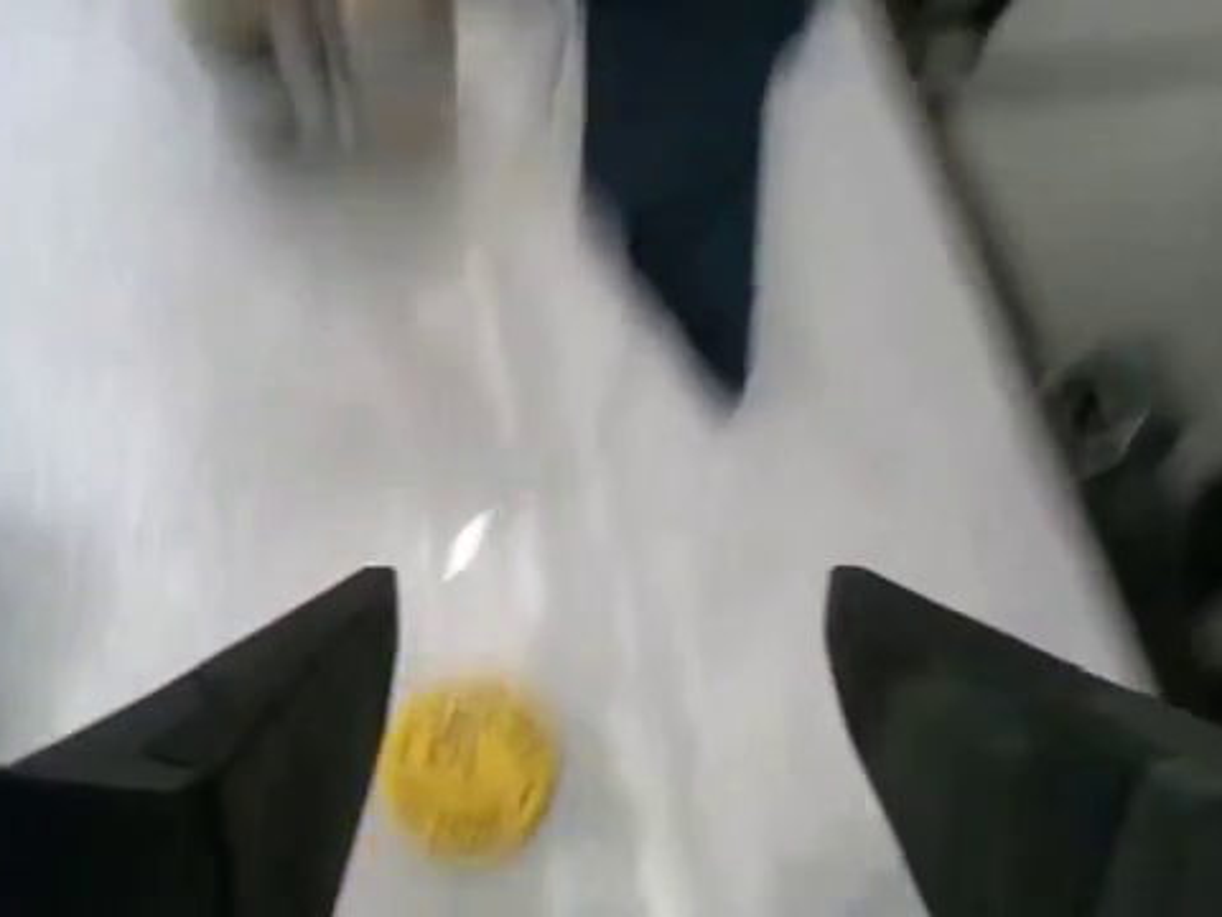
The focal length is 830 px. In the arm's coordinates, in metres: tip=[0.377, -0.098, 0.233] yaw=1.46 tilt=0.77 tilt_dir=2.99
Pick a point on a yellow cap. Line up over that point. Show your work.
Yellow cap: at (467, 760)
Going straight down, the gripper lands at: (550, 761)
Error right in the picture ≈ -0.026 m
Error up in the picture ≈ -0.009 m
Picture right, in the arm's axes = (cos(yaw), sin(yaw)) = (cos(1.46), sin(1.46)) = (0.111, 0.994)
Picture up, in the arm's axes = (-sin(yaw), cos(yaw)) = (-0.994, 0.111)
Move = error right × picture right + error up × picture up = -0.026 × (0.111, 0.994) + (-0.009) × (-0.994, 0.111) = (0.006, -0.027) m
Goal = tip + move = (0.377, -0.098) + (0.006, -0.027) = (0.383, -0.125) m
Distance to move = √(0.006² + (-0.027)²) = 0.028 m
Lined up before moving (within 0.02 m)? 0.028 ≥ 0.02, so no
